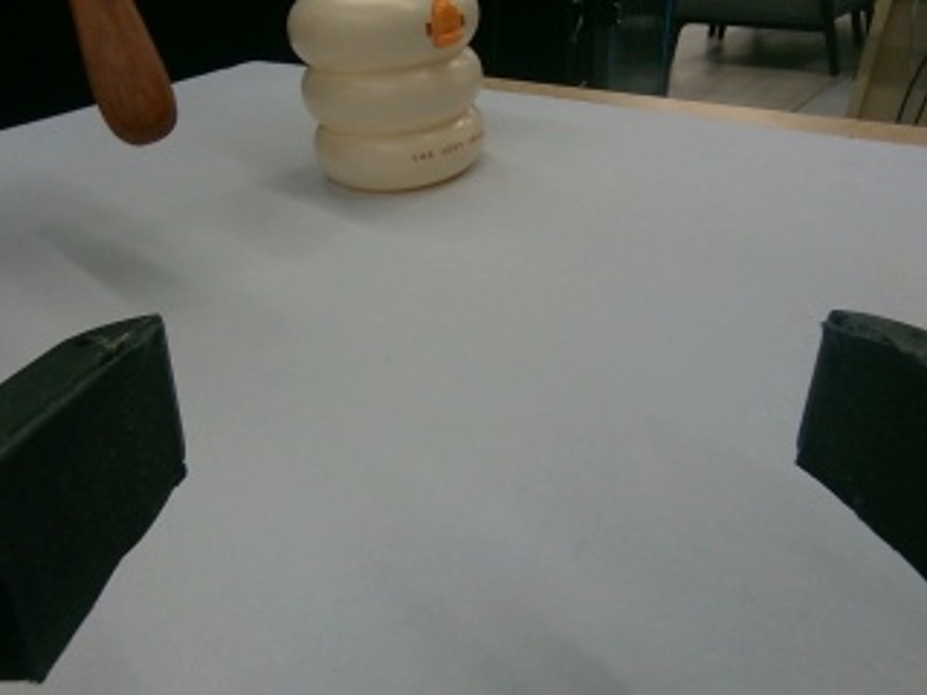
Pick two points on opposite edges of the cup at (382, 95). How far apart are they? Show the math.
Actual size ≈ 9.5 cm
Endpoints: (302, 95), (476, 95)
Size in the image = 476 - 302 = 174 px
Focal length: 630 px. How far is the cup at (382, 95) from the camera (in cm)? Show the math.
Depth = focal length · actual size / size in the image = 630 · 9.5 / 174 = 34.4 cm
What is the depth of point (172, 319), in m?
0.271
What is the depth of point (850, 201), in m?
0.300
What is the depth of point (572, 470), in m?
0.182
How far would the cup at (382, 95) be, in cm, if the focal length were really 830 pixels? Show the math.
Depth = focal length · actual size / size in the image = 830 · 9.5 / 174 = 45.3 cm
